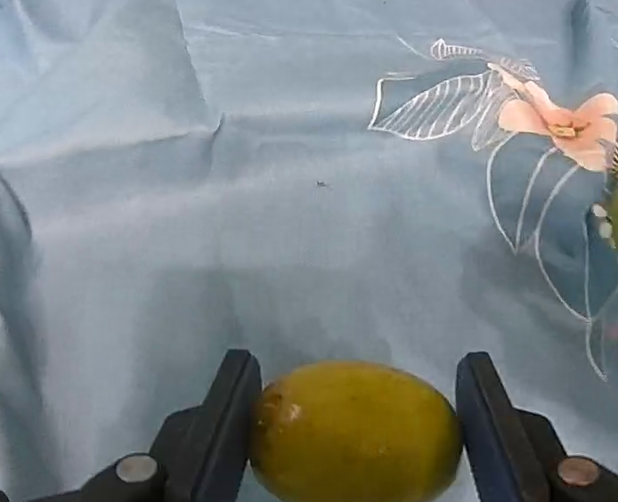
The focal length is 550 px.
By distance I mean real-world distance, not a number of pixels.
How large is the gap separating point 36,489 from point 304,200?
17.8 centimetres

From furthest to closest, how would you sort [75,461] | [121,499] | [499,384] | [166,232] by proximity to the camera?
1. [166,232]
2. [75,461]
3. [499,384]
4. [121,499]

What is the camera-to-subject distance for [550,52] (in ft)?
1.28

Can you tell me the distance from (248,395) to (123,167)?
16.0cm

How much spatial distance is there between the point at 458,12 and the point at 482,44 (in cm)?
4.7

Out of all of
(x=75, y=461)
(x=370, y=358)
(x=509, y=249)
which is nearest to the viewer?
(x=75, y=461)

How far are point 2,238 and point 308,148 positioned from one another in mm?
151

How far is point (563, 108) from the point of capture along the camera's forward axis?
13.20 inches

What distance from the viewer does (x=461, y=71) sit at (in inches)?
11.88

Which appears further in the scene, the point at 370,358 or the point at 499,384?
the point at 370,358

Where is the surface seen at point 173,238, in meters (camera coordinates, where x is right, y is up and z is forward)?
(-0.061, 0.005, 0.241)

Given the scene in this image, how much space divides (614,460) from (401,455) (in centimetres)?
16.1

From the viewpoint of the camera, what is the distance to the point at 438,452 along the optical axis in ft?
0.32

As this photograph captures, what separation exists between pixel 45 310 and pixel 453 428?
0.17 metres

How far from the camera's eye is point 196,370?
20.8 cm

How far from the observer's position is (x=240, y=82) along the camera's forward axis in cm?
28.3

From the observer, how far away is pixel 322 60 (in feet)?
1.05

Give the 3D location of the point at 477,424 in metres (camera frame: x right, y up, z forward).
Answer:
(0.031, -0.033, 0.096)

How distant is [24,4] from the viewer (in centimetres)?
30.3

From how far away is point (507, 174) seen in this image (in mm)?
277

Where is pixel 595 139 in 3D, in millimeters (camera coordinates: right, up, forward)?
(167, 65, 285)

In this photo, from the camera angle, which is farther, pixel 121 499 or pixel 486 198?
pixel 486 198

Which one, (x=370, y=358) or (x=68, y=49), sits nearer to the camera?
(x=370, y=358)
